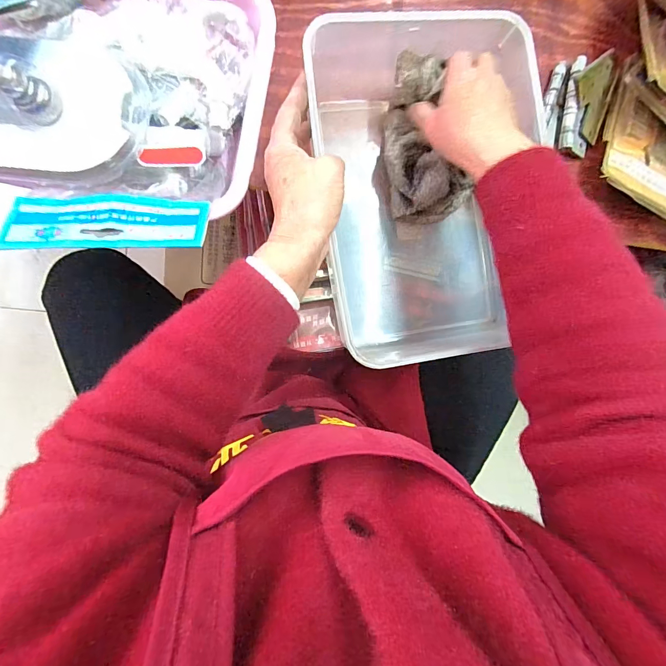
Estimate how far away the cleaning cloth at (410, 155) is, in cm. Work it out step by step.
Edge pixels: (402, 51), (436, 221)
Real span: about 18.3 cm
Span in the image = sqrt((436 - 402)^2 + (221 - 51)^2) = 173 px
Focal length: about 370 px
Distance from the camera = focal length * real span / span in the image = 370 * 18.3 / 173 = 39.1 cm
